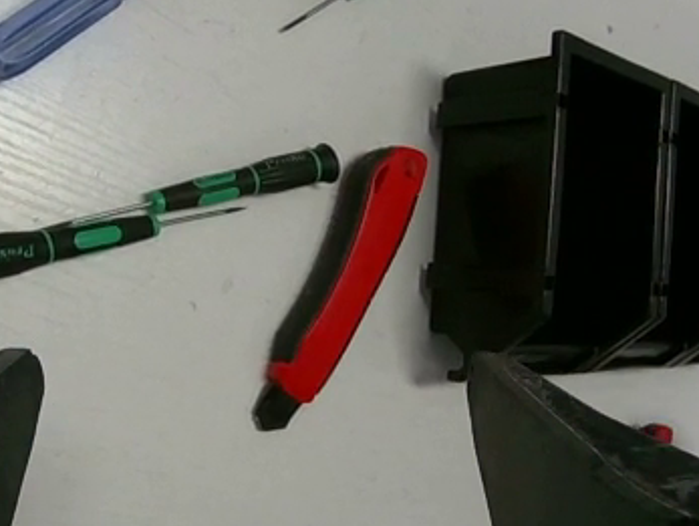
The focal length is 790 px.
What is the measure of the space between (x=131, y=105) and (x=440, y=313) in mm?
212

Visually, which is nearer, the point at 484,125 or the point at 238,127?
the point at 238,127

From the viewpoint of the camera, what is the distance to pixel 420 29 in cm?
44.3

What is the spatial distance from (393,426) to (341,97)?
7.03 inches

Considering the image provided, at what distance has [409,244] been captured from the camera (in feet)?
1.45

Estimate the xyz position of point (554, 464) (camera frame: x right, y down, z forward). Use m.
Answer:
(0.027, 0.027, 0.106)

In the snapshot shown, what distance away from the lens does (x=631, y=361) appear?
1.808 ft

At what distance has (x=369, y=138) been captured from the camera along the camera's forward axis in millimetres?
418

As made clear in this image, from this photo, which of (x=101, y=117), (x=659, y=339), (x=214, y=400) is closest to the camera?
(x=101, y=117)

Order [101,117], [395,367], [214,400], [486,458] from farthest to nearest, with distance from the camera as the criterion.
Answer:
[395,367] → [214,400] → [101,117] → [486,458]

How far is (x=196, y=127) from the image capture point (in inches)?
13.50

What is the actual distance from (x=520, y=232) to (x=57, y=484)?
25.1 centimetres

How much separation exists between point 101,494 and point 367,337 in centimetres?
16.3

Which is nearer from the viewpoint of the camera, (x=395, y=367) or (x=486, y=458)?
(x=486, y=458)

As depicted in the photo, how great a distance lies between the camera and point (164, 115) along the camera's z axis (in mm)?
331

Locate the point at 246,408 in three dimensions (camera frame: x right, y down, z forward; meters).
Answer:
(-0.048, 0.068, 0.366)

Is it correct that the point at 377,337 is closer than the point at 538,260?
No

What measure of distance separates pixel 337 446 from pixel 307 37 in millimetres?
205

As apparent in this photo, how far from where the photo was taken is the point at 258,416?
0.37m

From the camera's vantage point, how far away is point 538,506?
0.369 ft

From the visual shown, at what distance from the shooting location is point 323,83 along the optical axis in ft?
1.29

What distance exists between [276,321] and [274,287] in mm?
17

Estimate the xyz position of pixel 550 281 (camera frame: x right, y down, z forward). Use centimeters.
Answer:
(9.8, 0.9, 39.6)
